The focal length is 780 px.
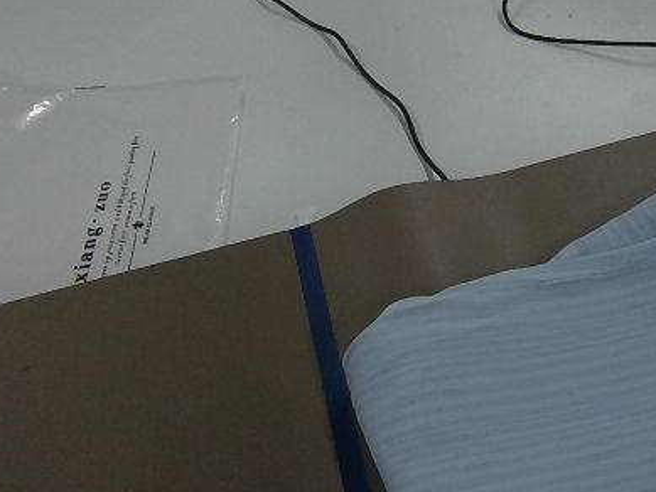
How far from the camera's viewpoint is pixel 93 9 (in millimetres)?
691

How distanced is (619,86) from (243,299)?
1.086 feet

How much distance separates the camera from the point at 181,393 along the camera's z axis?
35.1 cm

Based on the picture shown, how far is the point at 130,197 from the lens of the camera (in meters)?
0.559

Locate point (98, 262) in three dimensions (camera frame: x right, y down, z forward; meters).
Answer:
(-0.148, 0.010, 0.530)

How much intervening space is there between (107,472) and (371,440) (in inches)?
4.44

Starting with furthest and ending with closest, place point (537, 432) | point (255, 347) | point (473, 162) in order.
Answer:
point (473, 162) → point (255, 347) → point (537, 432)

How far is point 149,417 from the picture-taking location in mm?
347

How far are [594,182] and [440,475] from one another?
0.164m

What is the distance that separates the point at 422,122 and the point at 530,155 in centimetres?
8.2

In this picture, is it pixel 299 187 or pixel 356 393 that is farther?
pixel 299 187

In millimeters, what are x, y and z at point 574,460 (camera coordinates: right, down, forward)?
(96, 84, 302)

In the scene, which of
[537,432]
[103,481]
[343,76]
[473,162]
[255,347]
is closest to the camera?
[537,432]

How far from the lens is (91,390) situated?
0.360m

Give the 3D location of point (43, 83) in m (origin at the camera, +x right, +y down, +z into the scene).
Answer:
(-0.226, -0.130, 0.645)

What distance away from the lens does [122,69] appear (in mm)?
640

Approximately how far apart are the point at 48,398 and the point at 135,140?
0.890ft

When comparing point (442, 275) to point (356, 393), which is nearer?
point (356, 393)

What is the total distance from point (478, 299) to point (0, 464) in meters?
0.213

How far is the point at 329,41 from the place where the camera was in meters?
0.620

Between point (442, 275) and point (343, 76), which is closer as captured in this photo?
point (442, 275)

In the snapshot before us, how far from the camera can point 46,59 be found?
0.662 meters

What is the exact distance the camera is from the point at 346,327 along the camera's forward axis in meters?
0.355
